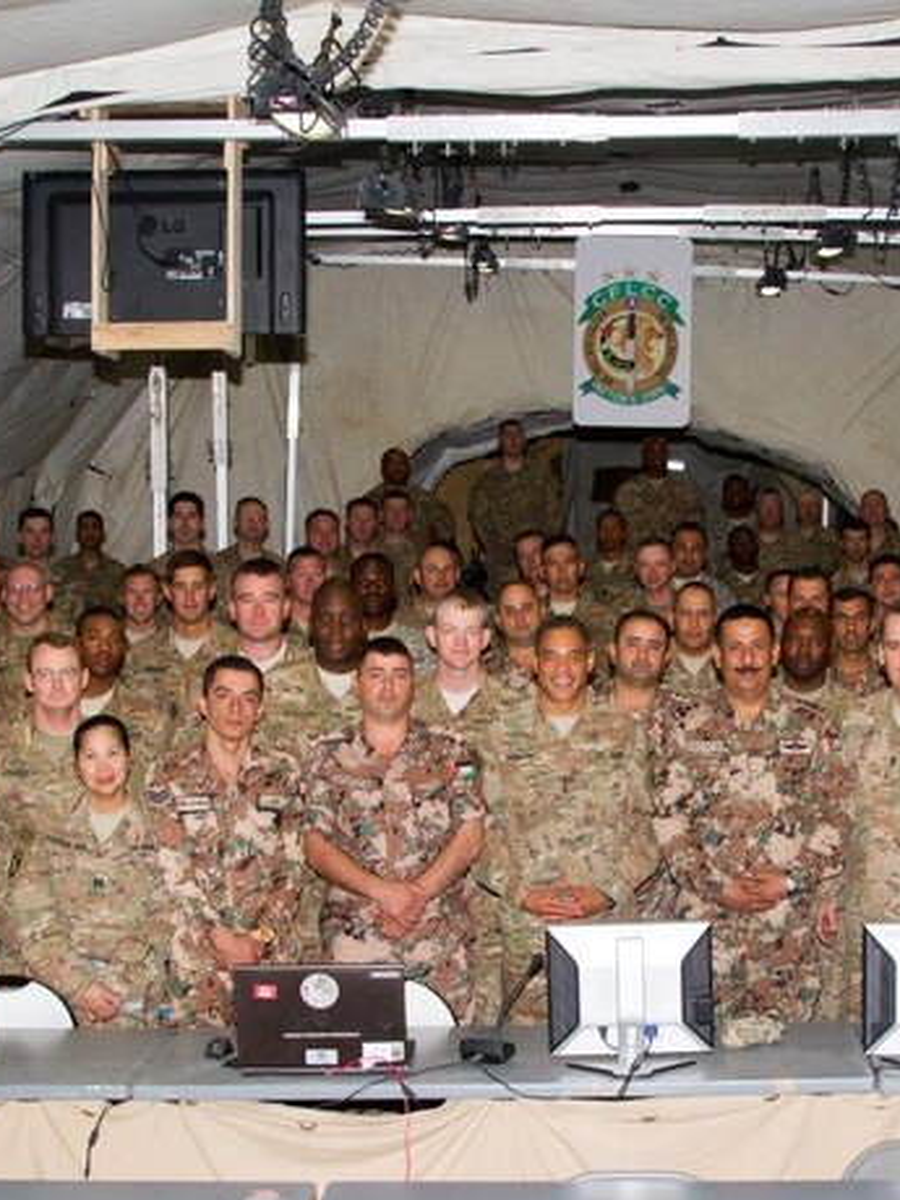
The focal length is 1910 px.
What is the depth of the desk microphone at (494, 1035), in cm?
451.4
